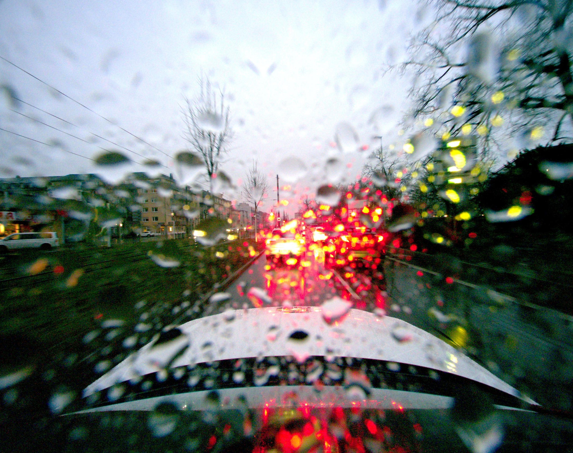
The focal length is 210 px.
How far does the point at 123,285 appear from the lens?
571 cm

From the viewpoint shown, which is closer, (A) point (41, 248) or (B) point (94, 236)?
(A) point (41, 248)

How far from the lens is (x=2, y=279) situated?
6914mm

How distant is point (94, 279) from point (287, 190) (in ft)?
100.0

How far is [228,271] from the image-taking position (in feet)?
21.8

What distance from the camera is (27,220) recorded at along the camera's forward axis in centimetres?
2834

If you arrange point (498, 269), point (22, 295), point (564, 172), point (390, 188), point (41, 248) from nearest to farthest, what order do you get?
point (22, 295)
point (498, 269)
point (390, 188)
point (564, 172)
point (41, 248)

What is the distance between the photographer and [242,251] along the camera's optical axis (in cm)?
1181

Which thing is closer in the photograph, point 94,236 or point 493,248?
point 493,248

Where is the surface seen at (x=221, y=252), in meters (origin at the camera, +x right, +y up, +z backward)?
(-3.91, -1.50, -12.14)

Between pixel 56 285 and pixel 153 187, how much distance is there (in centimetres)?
6662

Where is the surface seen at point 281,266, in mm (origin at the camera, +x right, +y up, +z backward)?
(-386, -1672, -8818)

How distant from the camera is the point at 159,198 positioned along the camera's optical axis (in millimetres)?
62317

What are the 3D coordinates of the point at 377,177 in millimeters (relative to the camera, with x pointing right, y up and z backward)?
(7109, 3840, -17625)

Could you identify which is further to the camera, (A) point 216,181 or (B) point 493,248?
(B) point 493,248

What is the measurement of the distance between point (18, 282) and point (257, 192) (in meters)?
13.8

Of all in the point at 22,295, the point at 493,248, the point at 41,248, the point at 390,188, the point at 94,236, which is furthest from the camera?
the point at 94,236

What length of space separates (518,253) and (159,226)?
7020cm

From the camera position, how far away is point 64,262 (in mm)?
10615

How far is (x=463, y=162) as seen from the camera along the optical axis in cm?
984

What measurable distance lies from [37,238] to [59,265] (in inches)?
899

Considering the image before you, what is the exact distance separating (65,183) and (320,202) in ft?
278

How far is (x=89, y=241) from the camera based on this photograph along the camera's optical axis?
35664 millimetres
